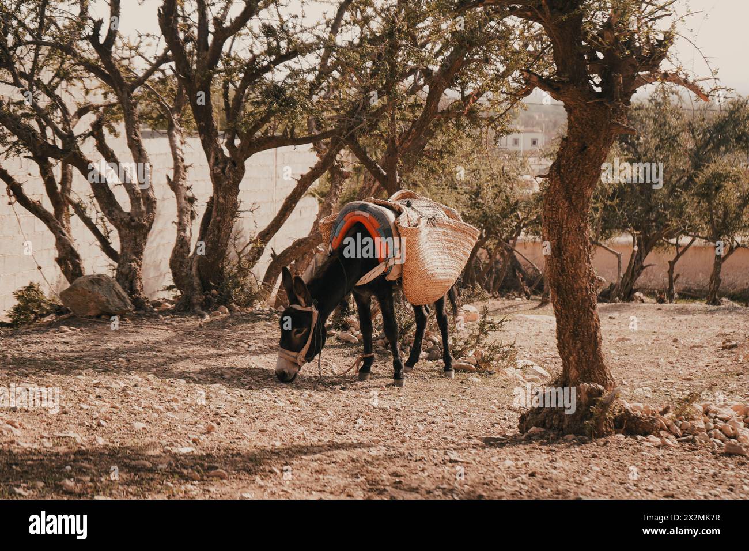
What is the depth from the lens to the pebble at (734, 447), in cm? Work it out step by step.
Edge pixels: (723, 447), (748, 449)
Real span across the view ≈ 17.6 cm
Span in pixels = √((748 − 723)² + (449 − 447)²) = 25 px
Focal length ≈ 710 px
Distance = focal length × real span ÷ span in pixels = 710 × 17.6 ÷ 25 = 499.8 cm
